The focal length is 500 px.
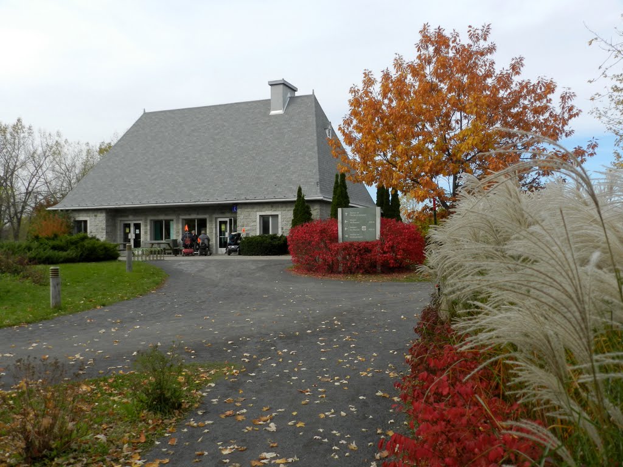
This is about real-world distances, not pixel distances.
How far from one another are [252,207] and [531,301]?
24205 mm

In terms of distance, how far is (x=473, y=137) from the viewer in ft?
44.5

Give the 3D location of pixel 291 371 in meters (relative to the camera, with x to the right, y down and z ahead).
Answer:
(-0.25, 1.71, 6.14)

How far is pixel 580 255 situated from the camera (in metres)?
2.46

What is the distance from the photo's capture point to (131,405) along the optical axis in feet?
16.0

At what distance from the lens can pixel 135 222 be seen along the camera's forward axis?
29.0 metres

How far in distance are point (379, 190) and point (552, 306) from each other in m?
24.8

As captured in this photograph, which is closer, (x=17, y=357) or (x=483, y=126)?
(x=17, y=357)

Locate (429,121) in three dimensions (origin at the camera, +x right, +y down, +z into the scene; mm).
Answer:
(3549, -3384, 14961)

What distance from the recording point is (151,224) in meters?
28.6

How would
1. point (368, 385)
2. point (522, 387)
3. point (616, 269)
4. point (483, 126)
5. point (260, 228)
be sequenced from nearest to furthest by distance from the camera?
point (616, 269)
point (522, 387)
point (368, 385)
point (483, 126)
point (260, 228)

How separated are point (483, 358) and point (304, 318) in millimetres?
6162

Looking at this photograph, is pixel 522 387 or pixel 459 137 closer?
pixel 522 387

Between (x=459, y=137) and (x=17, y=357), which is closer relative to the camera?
(x=17, y=357)

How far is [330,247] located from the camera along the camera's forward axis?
16344mm

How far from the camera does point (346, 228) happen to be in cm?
1642

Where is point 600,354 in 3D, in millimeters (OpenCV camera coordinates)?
(1185, 496, 2037)

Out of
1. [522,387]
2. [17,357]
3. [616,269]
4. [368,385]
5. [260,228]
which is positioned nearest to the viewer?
[616,269]

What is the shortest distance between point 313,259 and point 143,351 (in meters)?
9.96

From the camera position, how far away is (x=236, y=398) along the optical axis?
530 centimetres

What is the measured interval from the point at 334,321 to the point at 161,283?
304 inches

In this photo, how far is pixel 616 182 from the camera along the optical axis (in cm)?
263

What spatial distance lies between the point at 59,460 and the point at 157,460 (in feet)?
2.42
